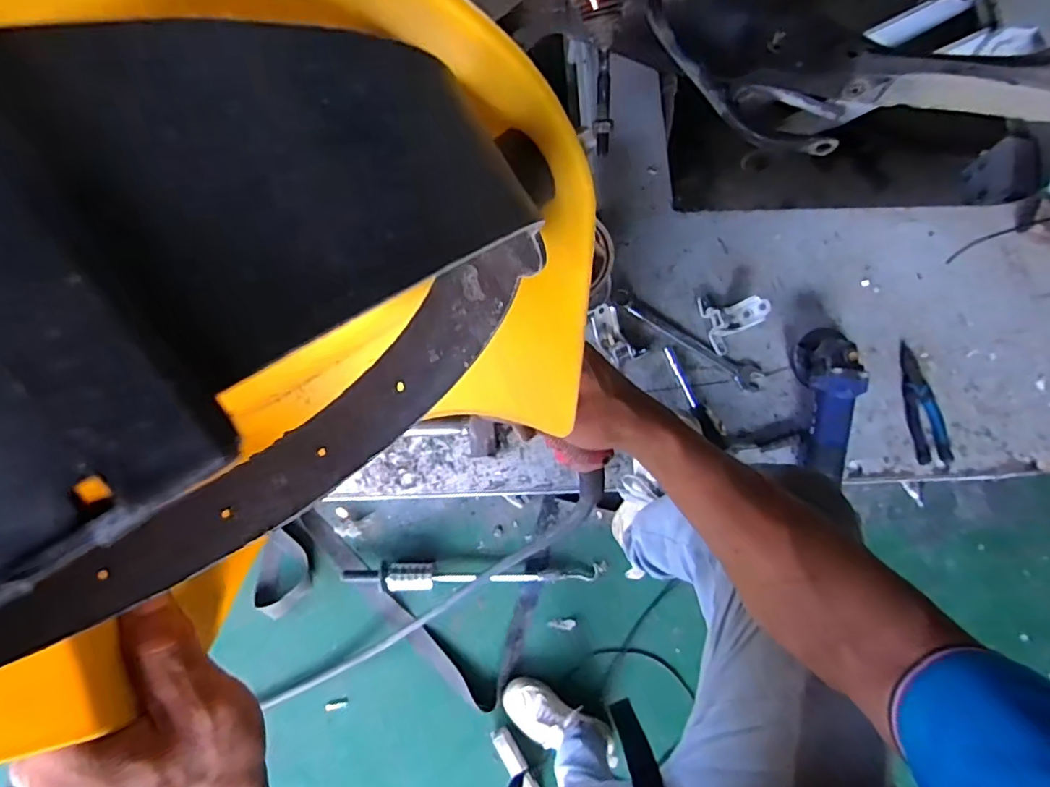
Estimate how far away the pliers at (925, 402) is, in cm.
90.5
